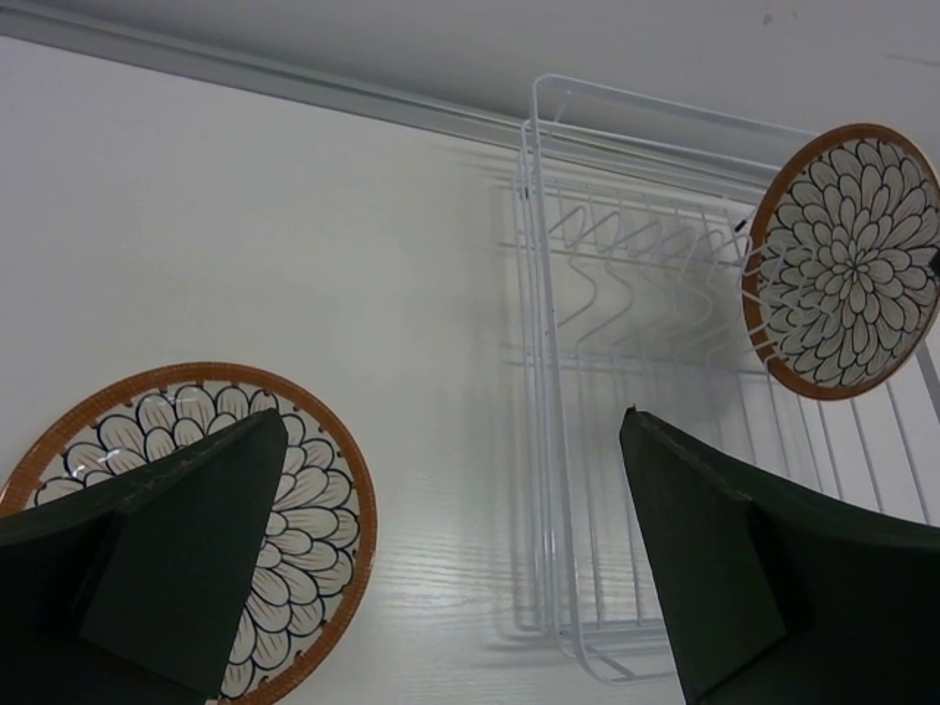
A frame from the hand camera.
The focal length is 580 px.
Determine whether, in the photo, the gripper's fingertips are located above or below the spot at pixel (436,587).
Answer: Above.
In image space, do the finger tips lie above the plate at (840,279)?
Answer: Nope.
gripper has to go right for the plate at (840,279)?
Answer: Yep.
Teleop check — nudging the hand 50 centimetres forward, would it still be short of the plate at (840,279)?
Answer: Nope.
